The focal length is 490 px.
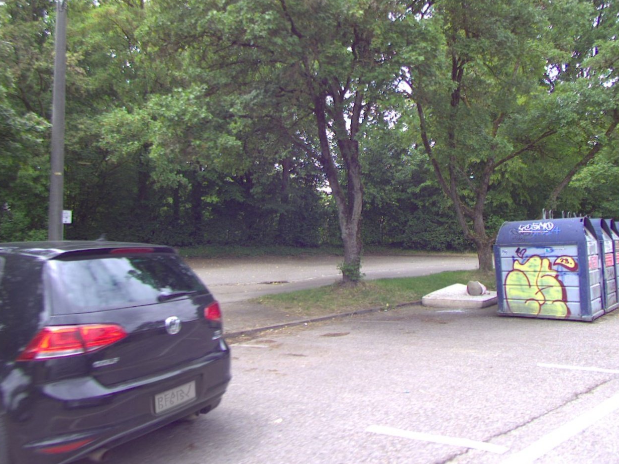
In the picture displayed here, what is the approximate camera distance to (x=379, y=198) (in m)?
27.4

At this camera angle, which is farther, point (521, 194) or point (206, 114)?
point (521, 194)

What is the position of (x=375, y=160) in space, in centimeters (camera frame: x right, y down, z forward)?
(385, -401, 2854)

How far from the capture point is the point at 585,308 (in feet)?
26.5

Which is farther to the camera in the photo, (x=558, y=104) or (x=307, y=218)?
(x=307, y=218)

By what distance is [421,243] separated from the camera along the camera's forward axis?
27.8m

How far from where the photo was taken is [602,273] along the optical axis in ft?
28.1

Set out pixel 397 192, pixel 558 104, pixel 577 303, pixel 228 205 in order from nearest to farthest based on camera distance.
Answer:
pixel 577 303 < pixel 558 104 < pixel 228 205 < pixel 397 192

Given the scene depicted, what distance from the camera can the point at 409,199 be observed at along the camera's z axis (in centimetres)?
2788

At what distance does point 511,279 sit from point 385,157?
2018 cm

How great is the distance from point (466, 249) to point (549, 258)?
1833 cm

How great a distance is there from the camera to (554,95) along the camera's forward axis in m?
13.0

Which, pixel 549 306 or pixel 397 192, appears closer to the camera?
pixel 549 306

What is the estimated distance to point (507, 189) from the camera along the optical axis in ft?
82.5

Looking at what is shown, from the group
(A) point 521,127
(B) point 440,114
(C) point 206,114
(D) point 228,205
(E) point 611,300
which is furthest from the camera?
(D) point 228,205

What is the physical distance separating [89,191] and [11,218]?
515 centimetres

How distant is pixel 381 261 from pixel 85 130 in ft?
44.4

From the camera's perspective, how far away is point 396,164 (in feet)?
93.8

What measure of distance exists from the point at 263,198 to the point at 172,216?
4.89 m

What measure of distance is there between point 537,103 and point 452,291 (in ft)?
19.9

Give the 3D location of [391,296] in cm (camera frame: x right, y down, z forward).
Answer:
(180, 136, 1097)

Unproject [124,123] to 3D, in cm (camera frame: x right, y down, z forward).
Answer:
(-726, -409, 1907)

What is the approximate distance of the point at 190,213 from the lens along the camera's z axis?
84.9 ft
